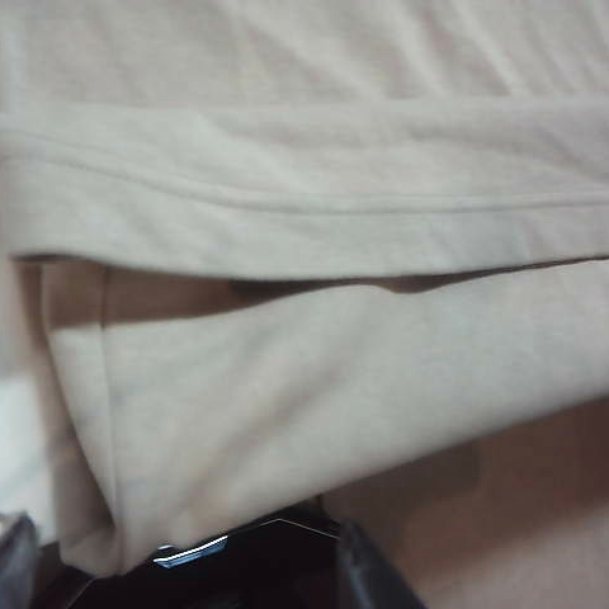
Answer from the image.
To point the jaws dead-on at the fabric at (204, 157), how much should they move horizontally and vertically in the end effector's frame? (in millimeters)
Move 2 mm to the left and 37 mm up.
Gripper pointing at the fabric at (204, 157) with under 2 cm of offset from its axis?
No
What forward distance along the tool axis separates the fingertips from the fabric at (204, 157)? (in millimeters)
100 mm along the approach axis.
